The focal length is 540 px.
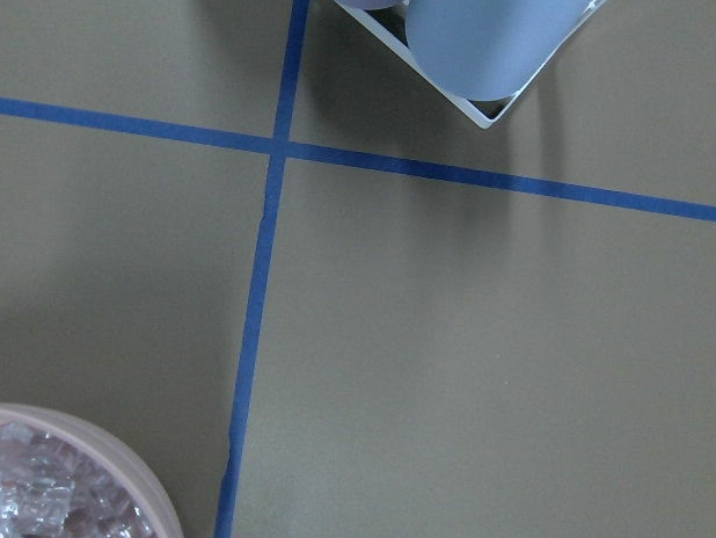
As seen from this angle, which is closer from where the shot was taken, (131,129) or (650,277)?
(131,129)

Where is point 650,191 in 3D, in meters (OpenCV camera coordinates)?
(0.193, -0.051, 0.355)

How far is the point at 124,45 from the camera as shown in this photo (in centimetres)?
32.9

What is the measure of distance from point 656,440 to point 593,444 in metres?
0.043

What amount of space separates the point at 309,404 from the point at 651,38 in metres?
0.329

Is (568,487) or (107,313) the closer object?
(107,313)

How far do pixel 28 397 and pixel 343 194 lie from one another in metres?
0.226

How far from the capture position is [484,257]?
1.130 ft

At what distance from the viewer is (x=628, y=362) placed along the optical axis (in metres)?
0.351

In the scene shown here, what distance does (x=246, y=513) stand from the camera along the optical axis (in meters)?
0.328

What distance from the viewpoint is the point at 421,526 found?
0.337 m

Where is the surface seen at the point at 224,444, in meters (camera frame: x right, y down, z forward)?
(-0.082, 0.108, 0.328)

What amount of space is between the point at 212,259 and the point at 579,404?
0.252m

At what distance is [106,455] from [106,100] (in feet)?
0.691

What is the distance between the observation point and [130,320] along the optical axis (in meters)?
0.325

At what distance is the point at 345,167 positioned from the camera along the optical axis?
1.110 feet

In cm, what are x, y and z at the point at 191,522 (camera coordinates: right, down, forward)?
(-10.1, 15.4, 32.5)

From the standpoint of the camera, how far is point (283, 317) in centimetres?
33.3

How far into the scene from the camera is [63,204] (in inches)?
12.74

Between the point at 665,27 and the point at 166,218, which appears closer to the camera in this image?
the point at 166,218

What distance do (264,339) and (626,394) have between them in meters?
0.236
